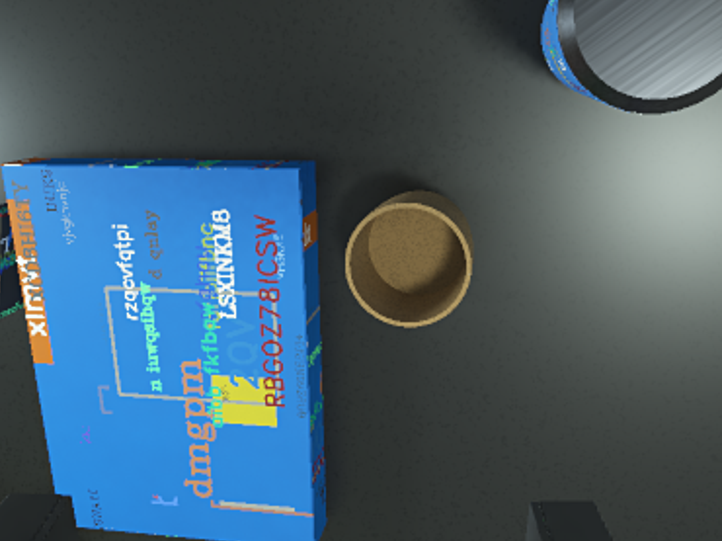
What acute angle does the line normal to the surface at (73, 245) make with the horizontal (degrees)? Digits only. 90
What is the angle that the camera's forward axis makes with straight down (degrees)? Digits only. 18
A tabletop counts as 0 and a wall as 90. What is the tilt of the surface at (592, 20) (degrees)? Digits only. 0
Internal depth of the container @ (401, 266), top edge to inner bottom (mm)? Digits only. 39
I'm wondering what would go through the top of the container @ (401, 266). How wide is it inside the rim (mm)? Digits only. 49
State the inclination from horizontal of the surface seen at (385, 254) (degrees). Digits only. 0
